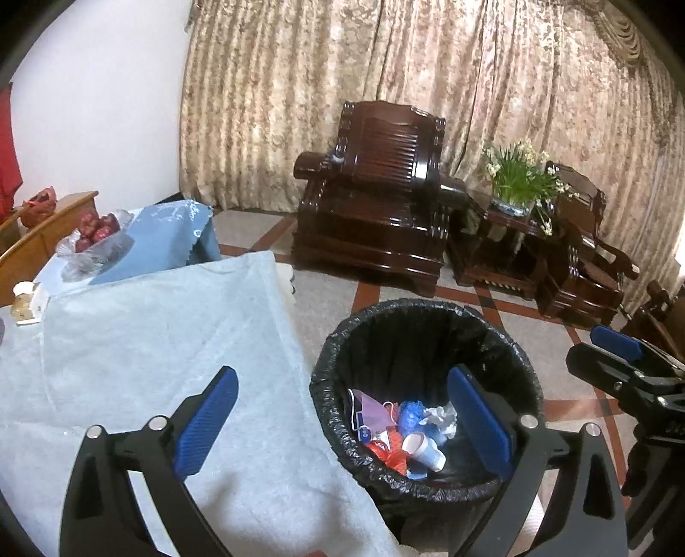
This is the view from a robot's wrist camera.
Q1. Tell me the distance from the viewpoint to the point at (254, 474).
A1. 216 millimeters

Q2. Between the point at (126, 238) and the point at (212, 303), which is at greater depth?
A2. the point at (126, 238)

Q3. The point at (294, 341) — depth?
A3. 353 millimeters

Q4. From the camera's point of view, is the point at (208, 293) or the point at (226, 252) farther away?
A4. the point at (226, 252)

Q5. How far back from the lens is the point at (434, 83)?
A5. 1330 millimeters

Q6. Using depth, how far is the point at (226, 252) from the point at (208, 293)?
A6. 1232 millimeters

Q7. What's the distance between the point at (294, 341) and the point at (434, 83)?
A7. 1950 millimeters

